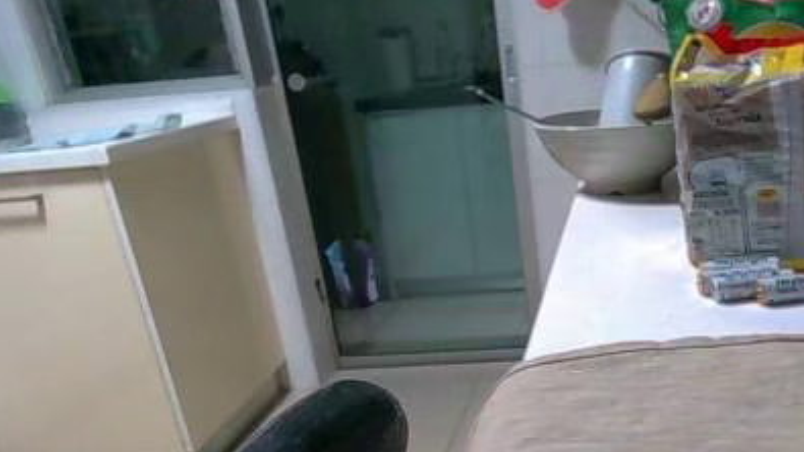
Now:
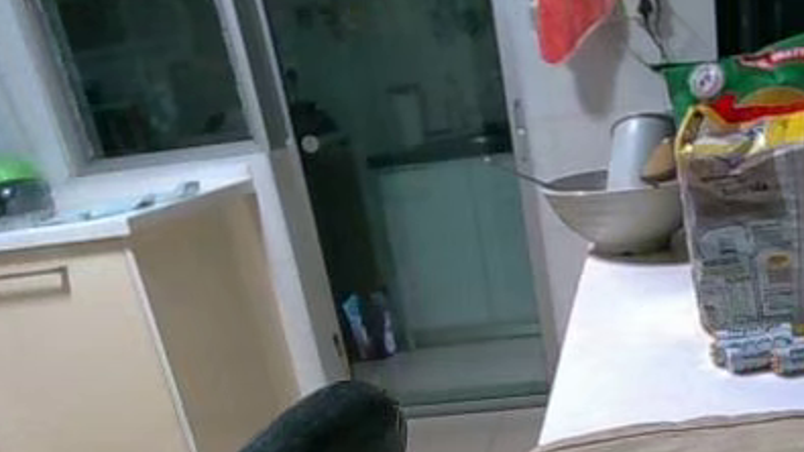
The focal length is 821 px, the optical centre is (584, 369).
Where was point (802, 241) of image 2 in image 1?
[793, 175]
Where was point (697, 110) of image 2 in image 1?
[694, 39]
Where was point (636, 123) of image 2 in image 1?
[631, 59]
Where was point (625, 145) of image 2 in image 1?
[620, 81]
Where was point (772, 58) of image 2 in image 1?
out of view
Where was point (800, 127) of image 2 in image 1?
[797, 59]
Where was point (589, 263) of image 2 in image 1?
[577, 202]
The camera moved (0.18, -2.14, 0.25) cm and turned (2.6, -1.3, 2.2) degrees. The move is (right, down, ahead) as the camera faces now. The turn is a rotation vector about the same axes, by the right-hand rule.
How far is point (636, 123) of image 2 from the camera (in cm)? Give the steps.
Match in image 1: (631, 59)
Lens distortion: small
Without the rotation = (631, 59) rotated by (-2.6, 1.3, -2.2) degrees = (638, 99)
Disparity in y = 99 - 123 = -24 px
Pixels from centre = 99 - 369 = -270 px
Depth = (focal length * move down - pixels from centre * move ahead) / disparity = (821 * (-2.14) - (-270) * 0.25) / (-24) = (-1756.94 - (-67.5)) / (-24) = -1689.44 / (-24) = 70.4 cm
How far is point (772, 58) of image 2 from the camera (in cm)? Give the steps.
Match in image 1: out of view, so can't triangulate
Depth ~ 53.2 cm
